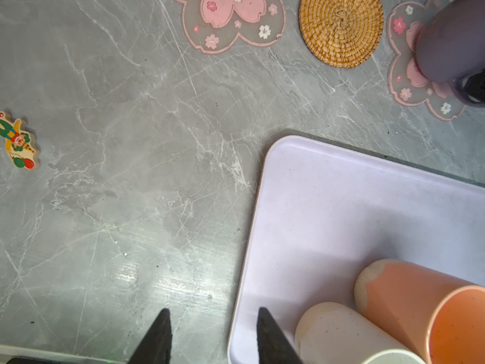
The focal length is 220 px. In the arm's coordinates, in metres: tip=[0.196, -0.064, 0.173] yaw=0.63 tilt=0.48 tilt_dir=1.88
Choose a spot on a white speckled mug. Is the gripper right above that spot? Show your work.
White speckled mug: at (355, 360)
Going straight down, the gripper lands at: (193, 240)
Error right in the picture ≈ 0.129 m
Error up in the picture ≈ -0.081 m
Picture right, in the arm's axes = (cos(yaw), sin(yaw)) = (cos(0.63), sin(0.63)) = (0.808, 0.589)
Picture up, in the arm's axes = (-sin(yaw), cos(yaw)) = (-0.589, 0.808)
Move = error right × picture right + error up × picture up = 0.129 × (0.808, 0.589) + (-0.081) × (-0.589, 0.808) = (0.152, 0.011) m
New position = tip + move = (0.196, -0.064) + (0.152, 0.011) = (0.348, -0.053) m
Distance to move = √(0.152² + 0.011²) = 0.152 m
Lined up (within 0.02 m)? 0.152 ≥ 0.02, so no
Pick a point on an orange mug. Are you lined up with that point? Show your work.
Orange mug: at (459, 316)
Going straight down, the gripper lands at: (193, 240)
Error right in the picture ≈ 0.272 m
Error up in the picture ≈ -0.072 m
Picture right, in the arm's axes = (cos(yaw), sin(yaw)) = (cos(0.63), sin(0.63)) = (0.808, 0.589)
Picture up, in the arm's axes = (-sin(yaw), cos(yaw)) = (-0.589, 0.808)
Move = error right × picture right + error up × picture up = 0.272 × (0.808, 0.589) + (-0.072) × (-0.589, 0.808) = (0.262, 0.102) m
New position = tip + move = (0.196, -0.064) + (0.262, 0.102) = (0.458, 0.038) m
Distance to move = √(0.262² + 0.102²) = 0.281 m
Lined up (within 0.02 m)? 0.281 ≥ 0.02, so no
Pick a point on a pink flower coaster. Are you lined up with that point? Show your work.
Pink flower coaster: at (216, 21)
Going straight down, the gripper lands at: (193, 240)
Error right in the picture ≈ 0.028 m
Error up in the picture ≈ 0.230 m
Picture right, in the arm's axes = (cos(yaw), sin(yaw)) = (cos(0.63), sin(0.63)) = (0.808, 0.589)
Picture up, in the arm's axes = (-sin(yaw), cos(yaw)) = (-0.589, 0.808)
Move = error right × picture right + error up × picture up = 0.028 × (0.808, 0.589) + 0.230 × (-0.589, 0.808) = (-0.113, 0.202) m
New position = tip + move = (0.196, -0.064) + (-0.113, 0.202) = (0.083, 0.138) m
Distance to move = √((-0.113)² + 0.202²) = 0.231 m
Lined up (within 0.02 m)? 0.231 ≥ 0.02, so no
